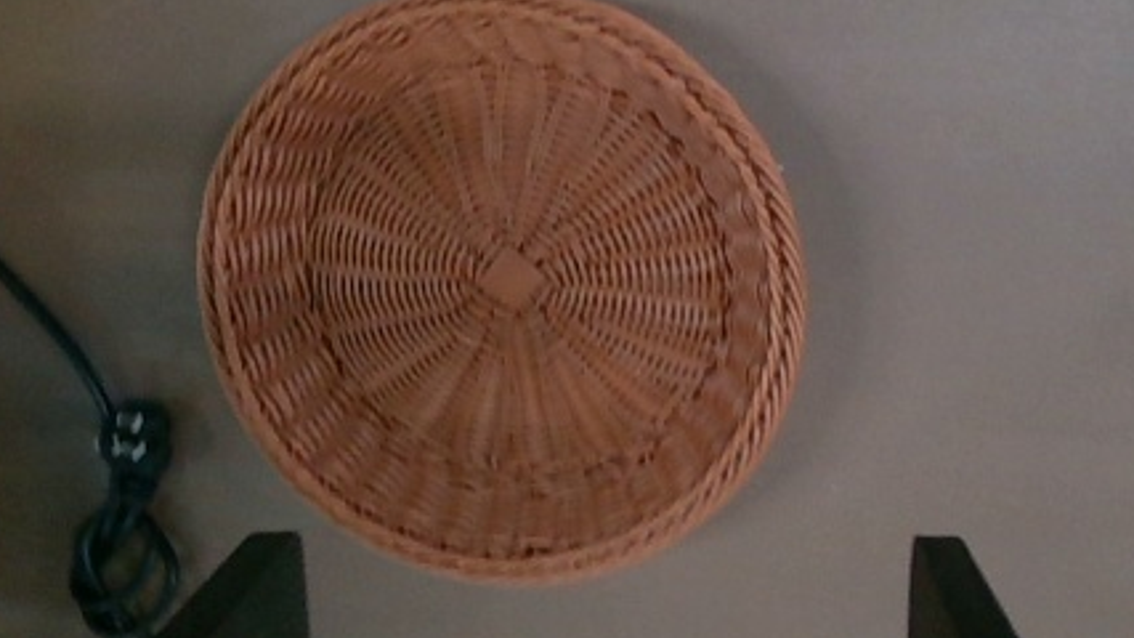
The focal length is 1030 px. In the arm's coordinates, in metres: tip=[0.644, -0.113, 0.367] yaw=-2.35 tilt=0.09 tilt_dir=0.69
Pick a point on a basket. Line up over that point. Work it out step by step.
Basket: at (505, 259)
Going straight down, the gripper lands at: (727, 218)
Gap right in the picture ≈ -0.114 m
Gap up in the picture ≈ -0.024 m
Picture right, in the arm's axes = (cos(yaw), sin(yaw)) = (cos(-2.35), sin(-2.35)) = (-0.703, -0.711)
Picture up, in the arm's axes = (-sin(yaw), cos(yaw)) = (0.711, -0.703)
Move = gap right × picture right + gap up × picture up = -0.114 × (-0.703, -0.711) + (-0.024) × (0.711, -0.703) = (0.063, 0.098) m
Goal = tip + move = (0.644, -0.113) + (0.063, 0.098) = (0.707, -0.015) m
Length of the move = √(0.063² + 0.098²) = 0.117 m
Lined up before the move (within 0.02 m)? 0.117 ≥ 0.02, so no
